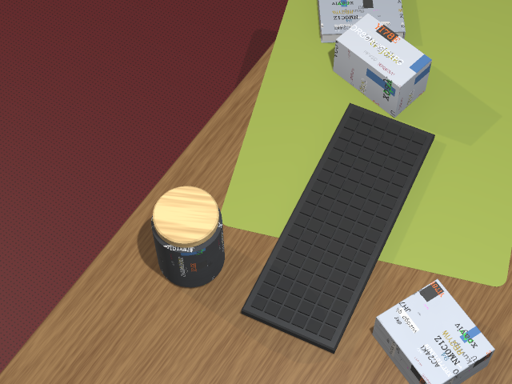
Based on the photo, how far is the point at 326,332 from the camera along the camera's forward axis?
132.8 cm

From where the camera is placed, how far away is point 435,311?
1299mm

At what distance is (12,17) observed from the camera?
2.736 meters

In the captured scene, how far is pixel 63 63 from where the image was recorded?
8.721ft

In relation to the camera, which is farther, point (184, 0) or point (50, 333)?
point (184, 0)

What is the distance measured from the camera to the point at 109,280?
1.387 m

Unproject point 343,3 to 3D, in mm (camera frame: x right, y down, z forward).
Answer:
(132, -285, 1596)

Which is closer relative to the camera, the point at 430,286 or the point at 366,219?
the point at 430,286

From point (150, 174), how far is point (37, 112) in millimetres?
337

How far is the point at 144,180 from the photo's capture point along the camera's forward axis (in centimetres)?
248.1

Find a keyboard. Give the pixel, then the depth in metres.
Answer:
(338, 228), 1.407 metres

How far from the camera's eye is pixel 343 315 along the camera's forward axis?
1.343 metres

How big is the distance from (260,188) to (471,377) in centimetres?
38.0

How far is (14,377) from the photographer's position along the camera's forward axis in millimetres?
1320

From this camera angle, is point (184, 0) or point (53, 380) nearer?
point (53, 380)

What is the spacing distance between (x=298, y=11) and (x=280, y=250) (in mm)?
420

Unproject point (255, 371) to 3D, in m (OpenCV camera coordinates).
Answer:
(-0.001, 0.225, 1.321)

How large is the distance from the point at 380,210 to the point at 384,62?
0.212 metres
